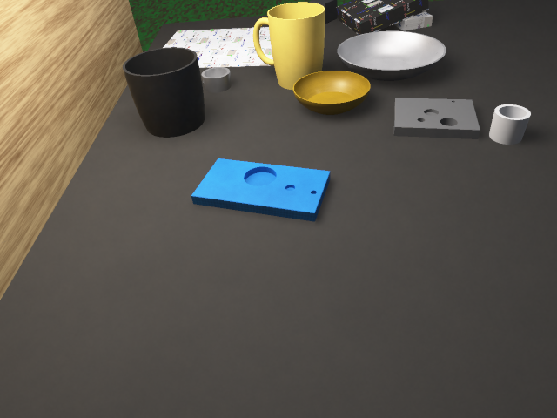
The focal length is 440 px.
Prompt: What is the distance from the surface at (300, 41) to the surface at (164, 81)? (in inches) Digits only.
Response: 8.3

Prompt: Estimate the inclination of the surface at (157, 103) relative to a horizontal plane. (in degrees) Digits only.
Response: 88

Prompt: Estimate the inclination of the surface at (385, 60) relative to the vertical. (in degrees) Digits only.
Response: 88

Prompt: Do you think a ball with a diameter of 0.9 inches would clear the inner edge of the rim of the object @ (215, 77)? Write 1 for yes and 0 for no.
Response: 1

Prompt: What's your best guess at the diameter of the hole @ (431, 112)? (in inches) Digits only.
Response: 0.7

